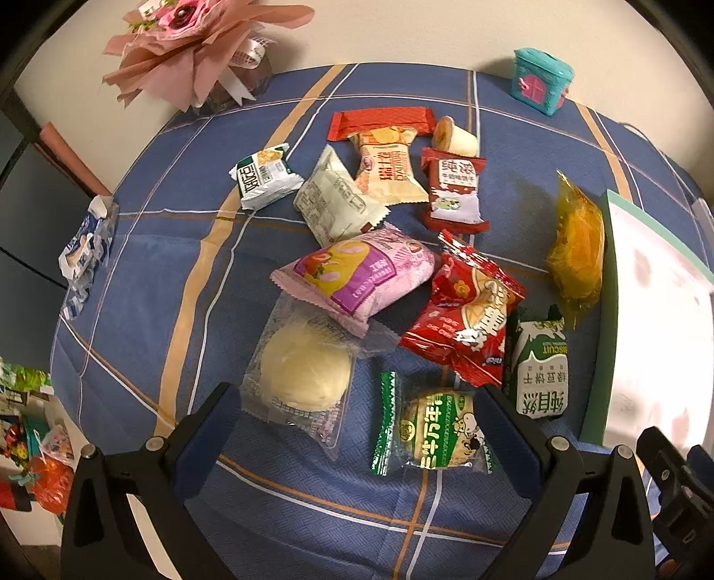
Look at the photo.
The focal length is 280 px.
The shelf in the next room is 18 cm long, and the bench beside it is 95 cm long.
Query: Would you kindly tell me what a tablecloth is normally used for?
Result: It is used to cover and protect a table.
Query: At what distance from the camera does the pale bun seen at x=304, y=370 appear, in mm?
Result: around 152 mm
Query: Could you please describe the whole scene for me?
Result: Many small packaged snacks in red, pink, green, white and yellow wrappers lie on a blue cloth with orange and white stripes. A pink wrapped bouquet and a small teal container stand near the back, and a white board or tray with a green edge is on the right. Black gripper parts reach in from the bottom of the view.
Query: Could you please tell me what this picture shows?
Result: It shows an assortment of individually wrapped snacks spread out on a table with a blue striped cloth, with parts of a black gripper in view.
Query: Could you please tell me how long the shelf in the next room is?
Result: It is 18 cm long.
